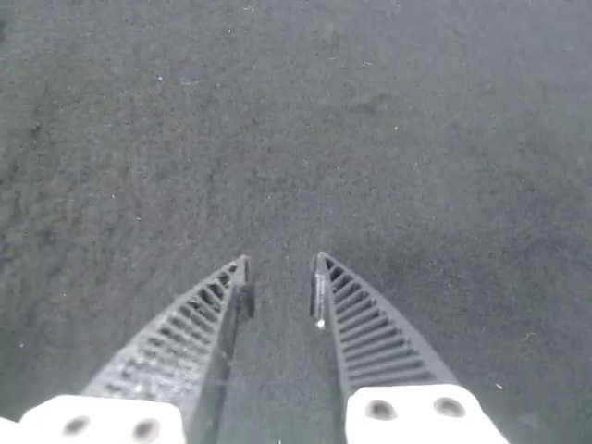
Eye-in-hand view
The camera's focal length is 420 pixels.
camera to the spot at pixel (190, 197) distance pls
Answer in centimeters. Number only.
19.4
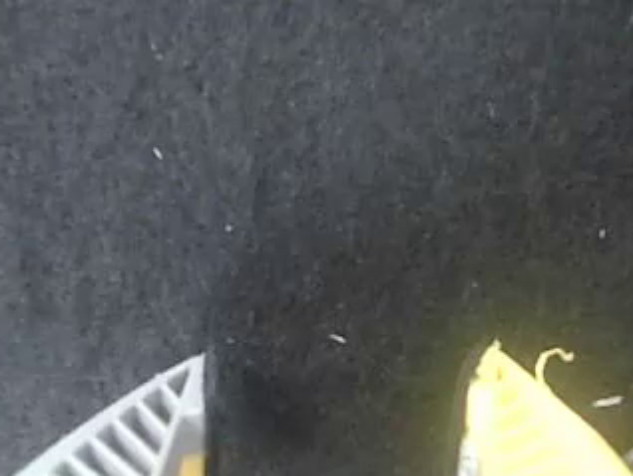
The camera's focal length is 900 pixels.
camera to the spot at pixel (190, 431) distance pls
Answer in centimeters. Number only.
10.2
